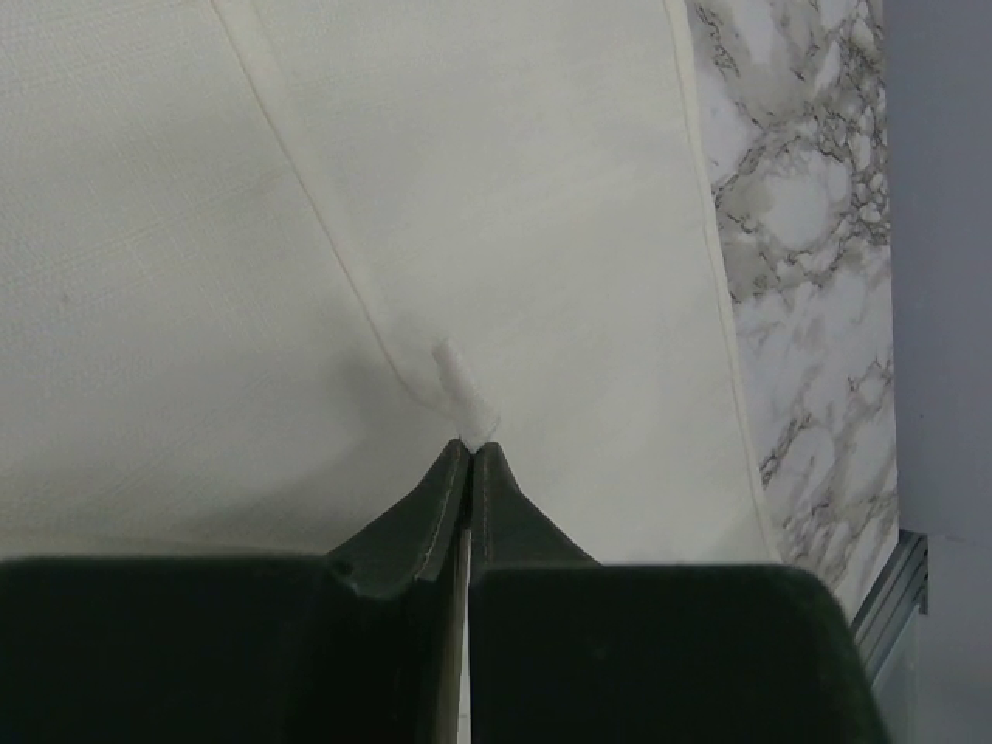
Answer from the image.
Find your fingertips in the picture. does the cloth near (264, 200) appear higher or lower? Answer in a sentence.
The cloth near (264, 200) is higher in the picture.
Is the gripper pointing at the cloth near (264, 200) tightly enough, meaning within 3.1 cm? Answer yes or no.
No.
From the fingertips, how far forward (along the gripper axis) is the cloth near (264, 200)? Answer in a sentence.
Measured along the approach axis, the fingertips are short of the cloth near (264, 200) by 4.0 cm.
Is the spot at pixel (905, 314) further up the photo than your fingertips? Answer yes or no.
Yes.
